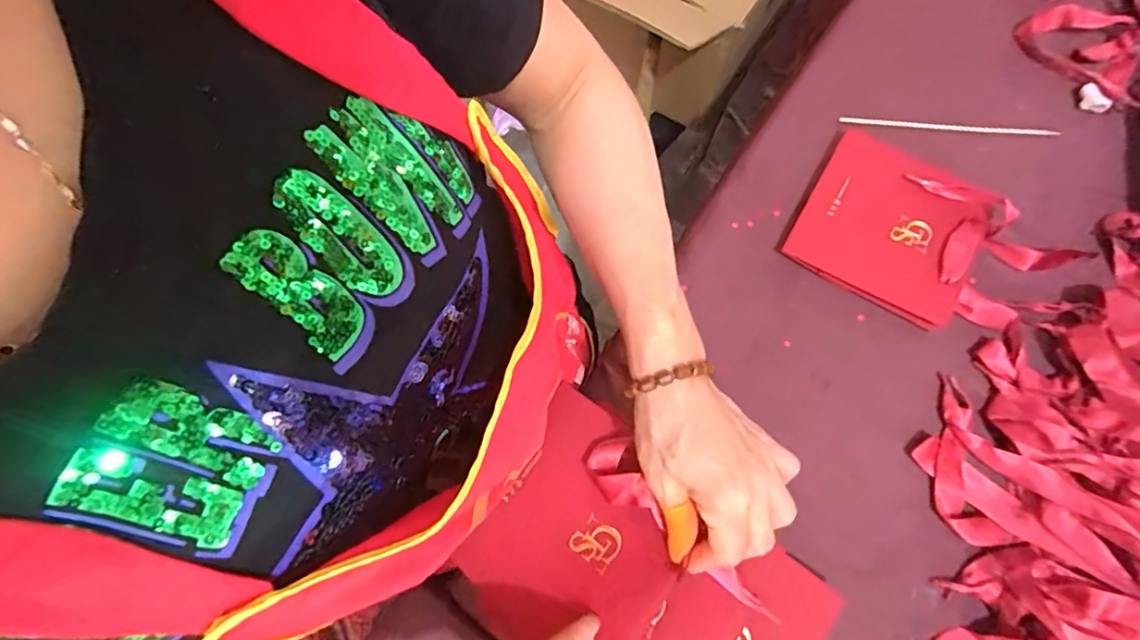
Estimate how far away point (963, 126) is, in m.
0.499
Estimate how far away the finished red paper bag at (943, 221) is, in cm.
45.6
